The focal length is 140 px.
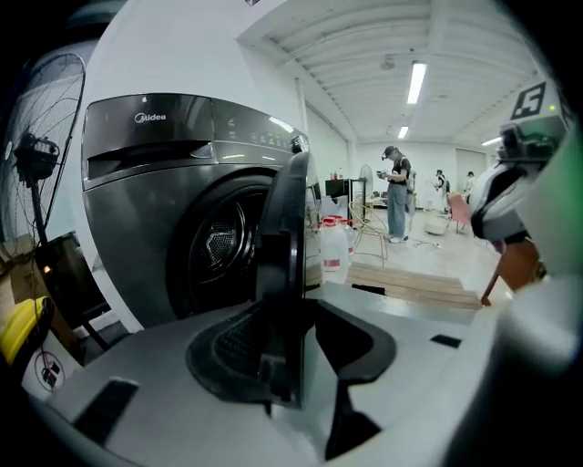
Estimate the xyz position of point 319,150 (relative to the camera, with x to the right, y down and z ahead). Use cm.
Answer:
(59.0, -174.8, 259.6)

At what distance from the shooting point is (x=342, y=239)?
953mm

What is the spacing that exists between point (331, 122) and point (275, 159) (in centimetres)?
406.6

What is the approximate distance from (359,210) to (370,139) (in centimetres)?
400.4

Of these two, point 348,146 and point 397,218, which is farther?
point 348,146

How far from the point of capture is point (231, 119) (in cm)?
20.4

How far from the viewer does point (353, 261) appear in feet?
5.566

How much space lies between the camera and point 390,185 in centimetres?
192.4

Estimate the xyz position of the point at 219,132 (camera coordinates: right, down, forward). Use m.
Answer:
(-0.126, -0.176, 0.192)

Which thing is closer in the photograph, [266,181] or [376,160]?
[266,181]

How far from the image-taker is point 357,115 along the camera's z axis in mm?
2969

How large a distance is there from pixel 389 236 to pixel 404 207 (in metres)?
0.600

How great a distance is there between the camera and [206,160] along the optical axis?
18.7 cm

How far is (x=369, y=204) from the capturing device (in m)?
4.079

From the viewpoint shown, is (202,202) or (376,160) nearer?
(202,202)

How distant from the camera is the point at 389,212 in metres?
2.092

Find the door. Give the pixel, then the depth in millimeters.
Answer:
(282, 238), 95 millimeters

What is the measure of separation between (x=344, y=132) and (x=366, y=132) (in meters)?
1.211
